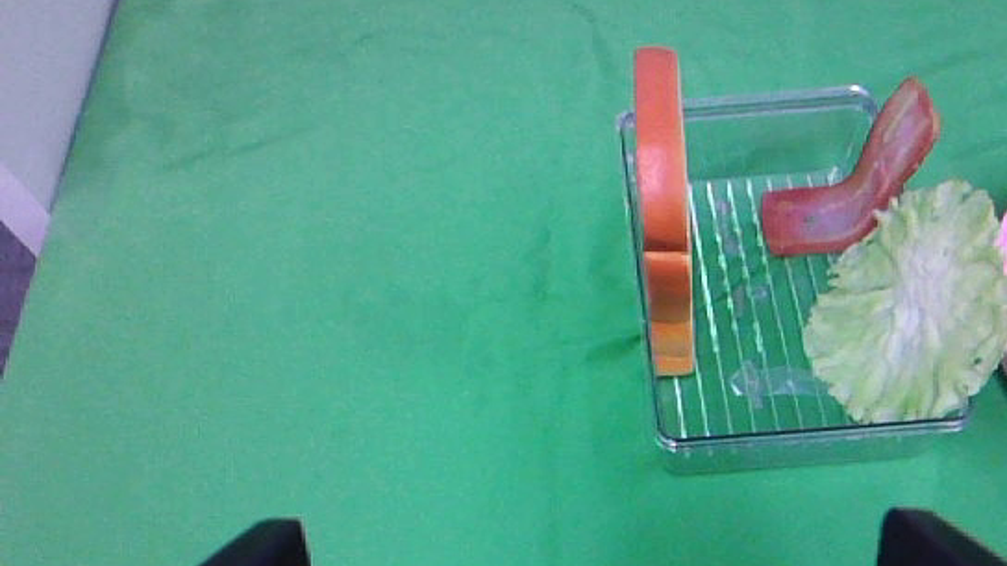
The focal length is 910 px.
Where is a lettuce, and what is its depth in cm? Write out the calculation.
Location: (907, 333)
Edges: (840, 402), (997, 220)
Size in pixels = sqrt((997 - 840)^2 + (402 - 220)^2) = 240 px
True size ≈ 10.8 cm
Distance = focal length * true size / size in pixels = 910 * 10.8 / 240 = 41.0 cm
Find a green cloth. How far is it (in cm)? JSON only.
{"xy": [335, 295], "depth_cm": 47.8}
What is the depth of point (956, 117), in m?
0.53
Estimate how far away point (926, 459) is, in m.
0.42
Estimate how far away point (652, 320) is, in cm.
40.4
